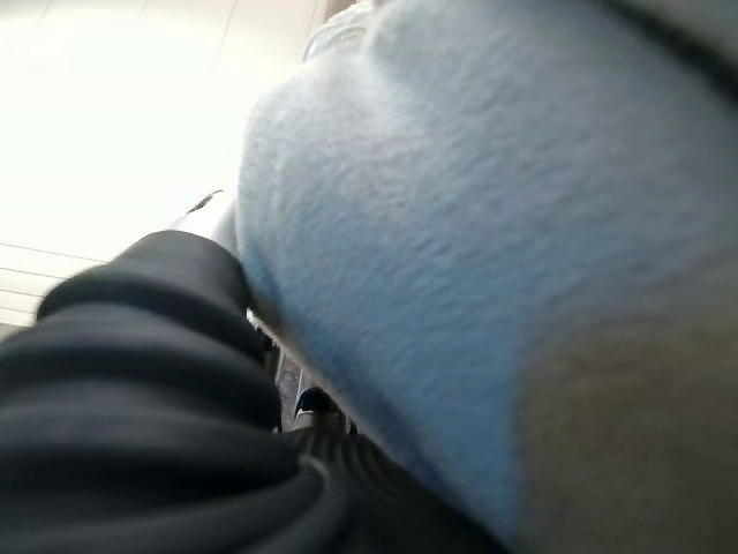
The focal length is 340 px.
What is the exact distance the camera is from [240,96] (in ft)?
5.19

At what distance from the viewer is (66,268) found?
52.55 inches
